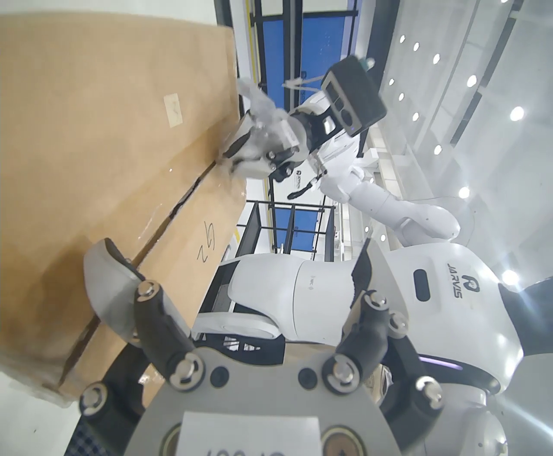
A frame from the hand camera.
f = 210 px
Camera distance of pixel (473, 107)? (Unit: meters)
Approximately 3.4 m.
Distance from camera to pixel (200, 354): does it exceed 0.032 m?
yes
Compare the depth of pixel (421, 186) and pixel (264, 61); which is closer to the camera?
That's pixel (264, 61).
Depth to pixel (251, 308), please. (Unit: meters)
0.5 m or so.
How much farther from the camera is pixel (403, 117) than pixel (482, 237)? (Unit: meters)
Around 1.1 m deeper.
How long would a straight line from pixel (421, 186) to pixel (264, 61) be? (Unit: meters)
I get 3.9 m.
